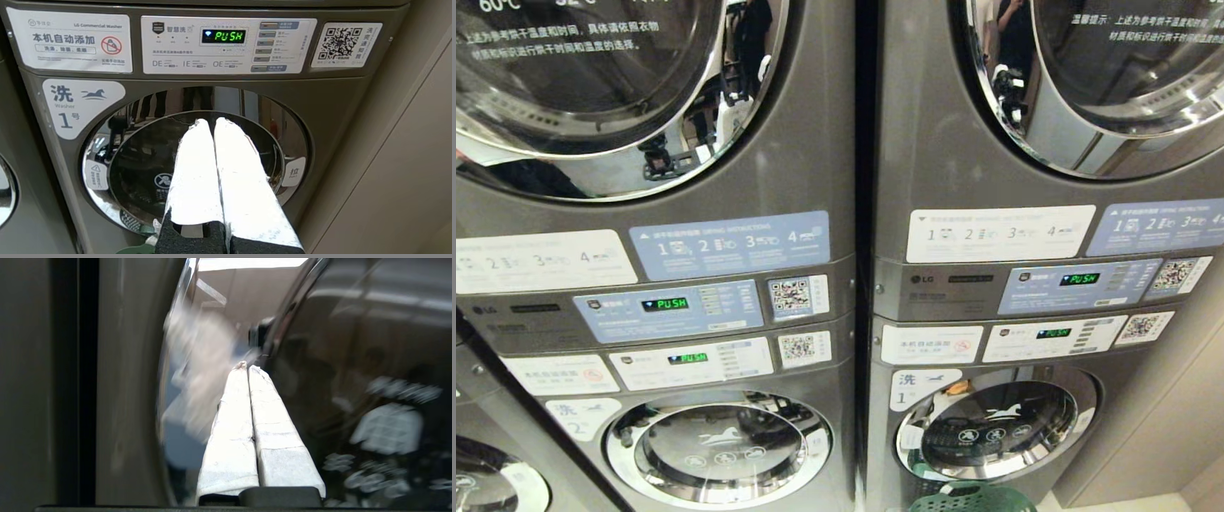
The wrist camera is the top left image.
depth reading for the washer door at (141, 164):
30.2 inches.
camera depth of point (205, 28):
21.7 inches.
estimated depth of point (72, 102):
24.2 inches.
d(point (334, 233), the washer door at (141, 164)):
25.5 inches.
